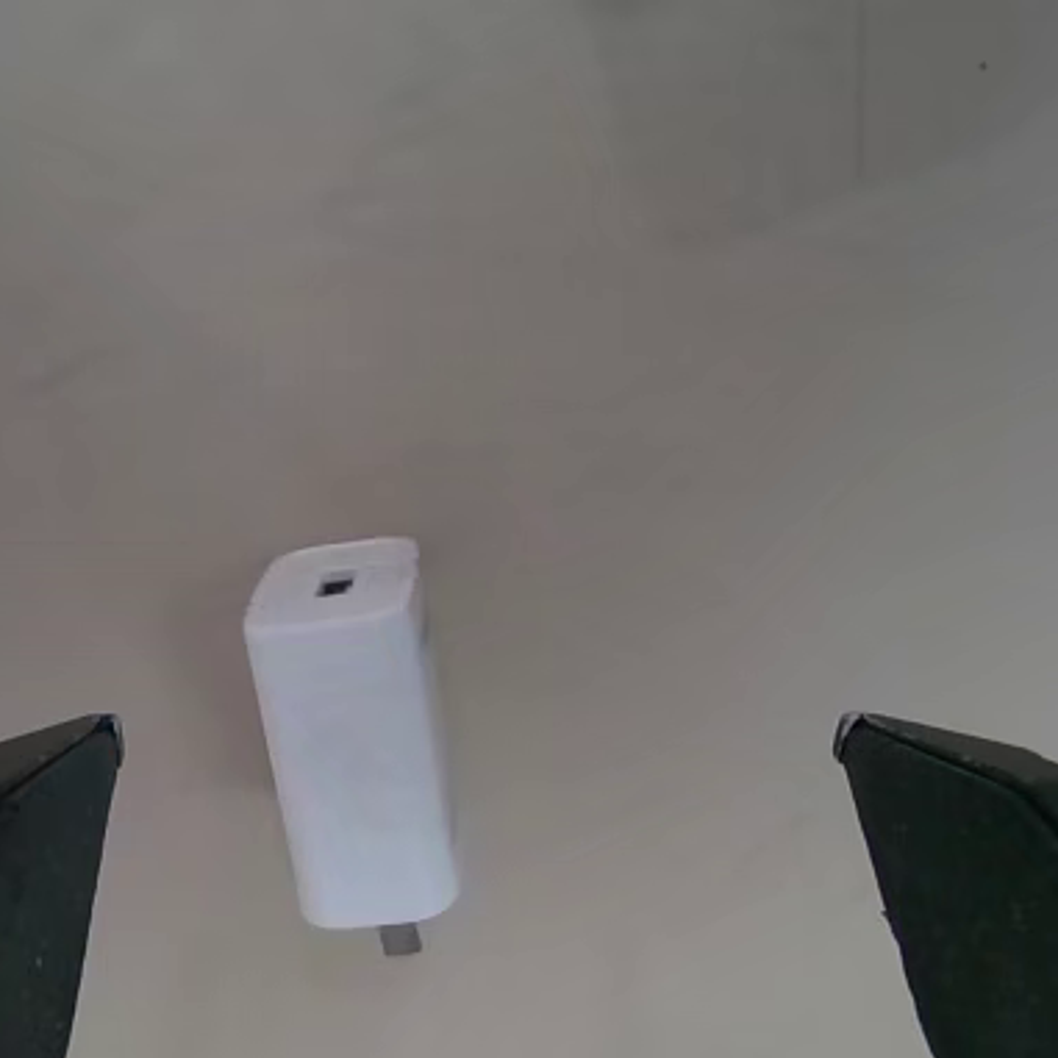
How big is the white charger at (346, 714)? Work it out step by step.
True size: about 5.8 cm
Endpoints: (324, 544), (374, 930)
Apparent size = sqrt((374 - 324)^2 + (930 - 544)^2) = 389 px
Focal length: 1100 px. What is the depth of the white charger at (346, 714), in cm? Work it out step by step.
Depth = focal length * true size / apparent size = 1100 * 5.8 / 389 = 16.4 cm
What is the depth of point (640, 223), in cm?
14.8
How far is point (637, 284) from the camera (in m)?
0.152
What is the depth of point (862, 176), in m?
0.144
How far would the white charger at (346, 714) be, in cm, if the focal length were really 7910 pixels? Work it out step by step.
Depth = focal length * true size / apparent size = 7910 * 5.8 / 389 = 117.9 cm
